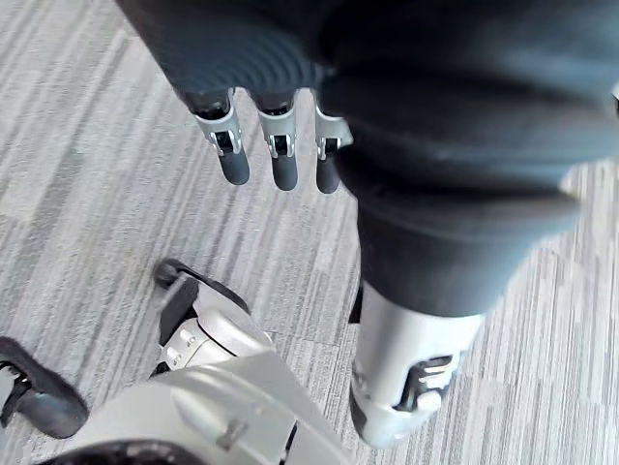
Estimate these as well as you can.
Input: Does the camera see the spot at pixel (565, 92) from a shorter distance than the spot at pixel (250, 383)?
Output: yes
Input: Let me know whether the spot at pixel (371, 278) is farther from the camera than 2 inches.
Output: yes
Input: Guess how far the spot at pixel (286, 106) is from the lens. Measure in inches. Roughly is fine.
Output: approx. 4 inches
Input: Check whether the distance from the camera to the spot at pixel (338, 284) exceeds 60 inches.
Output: no
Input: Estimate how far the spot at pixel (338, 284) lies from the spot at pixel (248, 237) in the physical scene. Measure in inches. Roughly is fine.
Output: approx. 9 inches
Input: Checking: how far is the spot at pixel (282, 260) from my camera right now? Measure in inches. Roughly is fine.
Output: approx. 25 inches
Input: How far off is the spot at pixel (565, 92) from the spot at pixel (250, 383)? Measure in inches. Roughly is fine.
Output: approx. 9 inches
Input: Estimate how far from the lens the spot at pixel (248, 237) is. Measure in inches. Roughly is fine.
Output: approx. 24 inches
